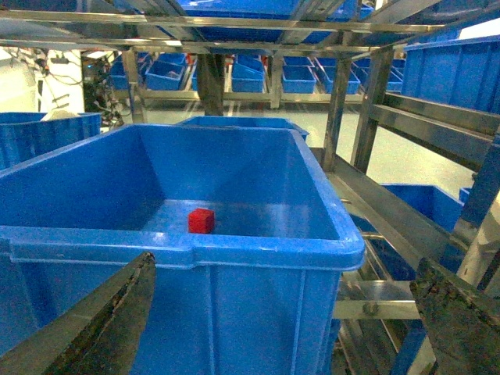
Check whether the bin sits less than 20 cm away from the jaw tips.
Yes
